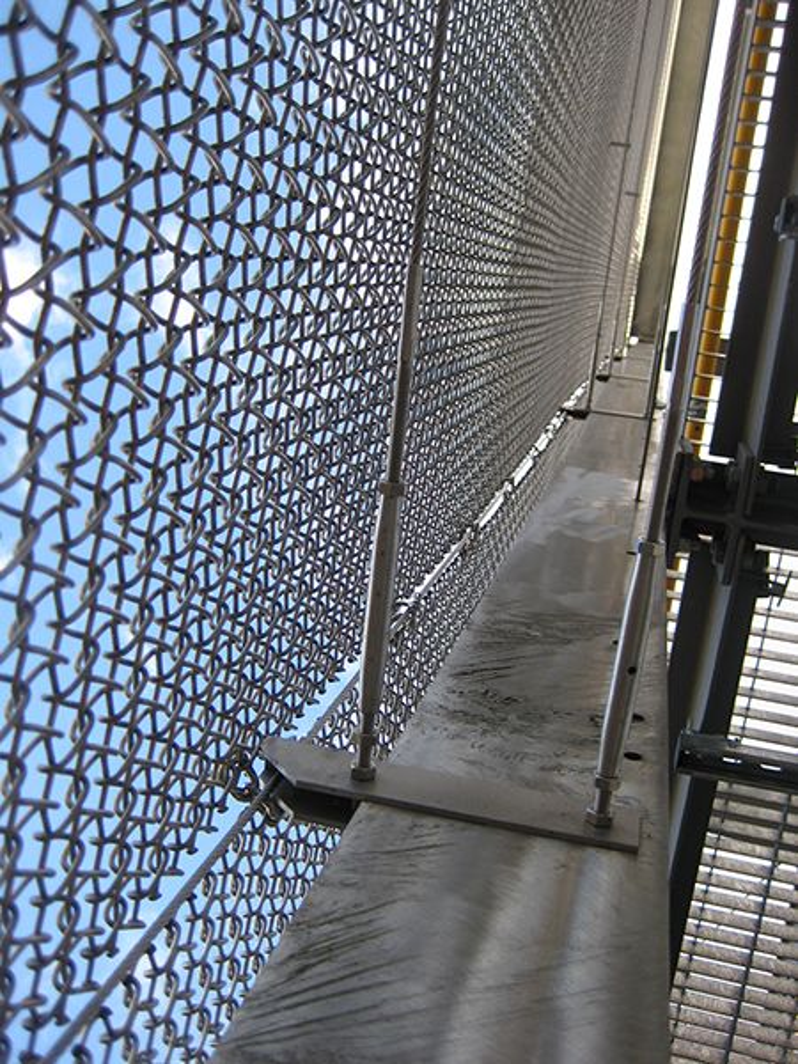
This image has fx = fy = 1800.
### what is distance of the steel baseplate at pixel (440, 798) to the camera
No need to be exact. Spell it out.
One hundred eighty-two centimetres.

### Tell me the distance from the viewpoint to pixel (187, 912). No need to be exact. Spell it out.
One hundred fifty-four centimetres.

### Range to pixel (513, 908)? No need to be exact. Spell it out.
One hundred sixty-seven centimetres.

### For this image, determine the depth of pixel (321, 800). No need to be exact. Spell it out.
One hundred seventy-five centimetres.

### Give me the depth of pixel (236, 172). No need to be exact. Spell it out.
One hundred forty-five centimetres.

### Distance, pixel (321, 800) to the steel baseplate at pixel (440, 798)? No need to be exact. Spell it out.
Thirteen centimetres.

